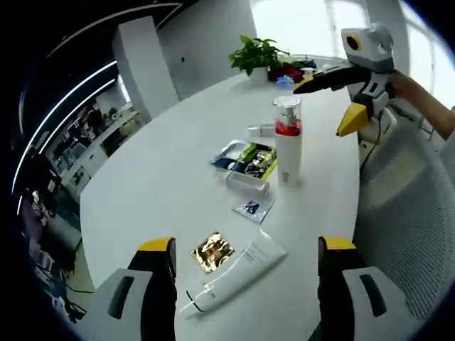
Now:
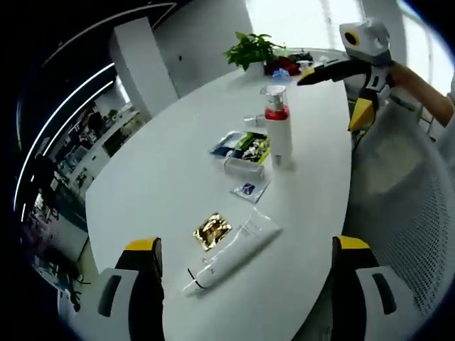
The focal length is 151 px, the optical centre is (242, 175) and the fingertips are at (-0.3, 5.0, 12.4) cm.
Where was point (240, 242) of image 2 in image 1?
[243, 266]
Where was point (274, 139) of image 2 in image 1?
[283, 155]
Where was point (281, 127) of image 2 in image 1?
[292, 143]
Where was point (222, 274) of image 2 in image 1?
[223, 299]
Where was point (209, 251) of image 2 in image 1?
[209, 274]
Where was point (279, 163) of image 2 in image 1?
[286, 181]
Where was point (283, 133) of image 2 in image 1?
[293, 149]
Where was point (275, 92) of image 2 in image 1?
[288, 104]
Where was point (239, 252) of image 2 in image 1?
[241, 277]
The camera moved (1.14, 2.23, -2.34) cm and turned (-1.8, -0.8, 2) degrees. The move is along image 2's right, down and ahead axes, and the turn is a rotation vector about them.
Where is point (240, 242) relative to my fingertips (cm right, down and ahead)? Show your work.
Same point in image 1: (243, 266)
Lens distortion: too large to triangulate
Depth: about 21.1 cm
Right of the camera: about -0.2 cm
Down from the camera: about 10.2 cm
From the fingertips = (right, down, depth) - fingertips = (-0.2, 10.2, 21.1) - (-0.3, 5.0, 12.4) = (0.1, 5.2, 8.7) cm
Is that point where the fingertips would close? no
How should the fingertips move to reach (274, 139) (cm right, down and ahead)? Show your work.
Same point in image 1: (283, 155)
Lens distortion: small
Without the rotation = (283, 155) rotated by (1.8, 0.8, -2) degrees = (285, 149)
Parallax in x = 285 - 274 = 11 px
Pixels from centre = 285 - 242 = 43 px
Depth = (focal length * move right - pixels from centre * move ahead) / parallax = (151 * 1.14 - 43 * (-2.34)) / 11 = (172.14 - (-100.62)) / 11 = 272.76 / 11 = 24.8 cm
Right of the camera: about 5.5 cm
Down from the camera: about -6.1 cm
From the fingertips = (right, down, depth) - fingertips = (5.5, -6.1, 24.8) - (-0.3, 5.0, 12.4) = (5.8, -11.1, 12.4) cm
Is that point where the fingertips would close? no
